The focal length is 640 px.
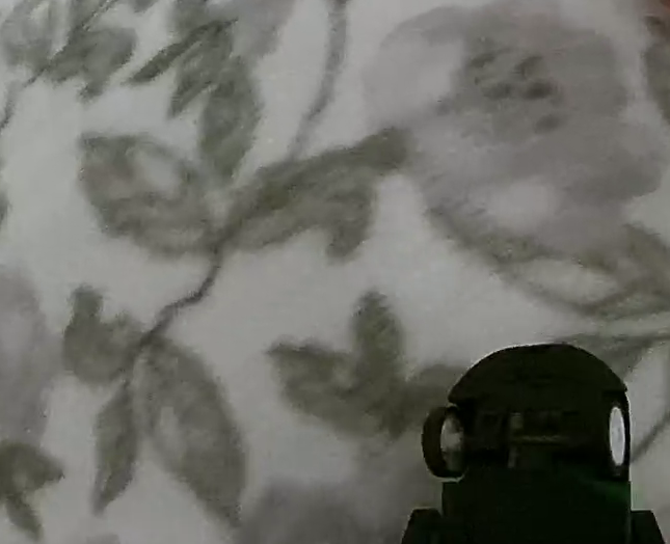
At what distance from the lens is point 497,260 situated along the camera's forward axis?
13.4cm

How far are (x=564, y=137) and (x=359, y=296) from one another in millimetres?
59

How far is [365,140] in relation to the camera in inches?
5.91

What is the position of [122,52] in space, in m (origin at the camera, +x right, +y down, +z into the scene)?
(-0.068, -0.067, 0.181)

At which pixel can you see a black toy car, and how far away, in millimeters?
[535, 485], 97 millimeters

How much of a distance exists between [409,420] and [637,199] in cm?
7.0

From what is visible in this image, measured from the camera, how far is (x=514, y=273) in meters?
0.132

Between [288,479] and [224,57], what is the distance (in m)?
0.111

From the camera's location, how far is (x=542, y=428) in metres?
0.100

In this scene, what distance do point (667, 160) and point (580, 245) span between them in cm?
3.1

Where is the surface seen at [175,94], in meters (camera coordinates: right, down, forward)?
(-0.046, -0.049, 0.169)

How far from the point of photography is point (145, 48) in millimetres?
179

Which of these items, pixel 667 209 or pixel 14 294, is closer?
pixel 667 209

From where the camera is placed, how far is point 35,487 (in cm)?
14.7

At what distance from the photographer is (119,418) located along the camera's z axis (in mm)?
146

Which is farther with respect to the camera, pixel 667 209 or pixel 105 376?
pixel 105 376

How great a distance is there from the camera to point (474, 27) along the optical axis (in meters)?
0.153

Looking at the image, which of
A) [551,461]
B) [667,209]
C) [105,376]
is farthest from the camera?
[105,376]
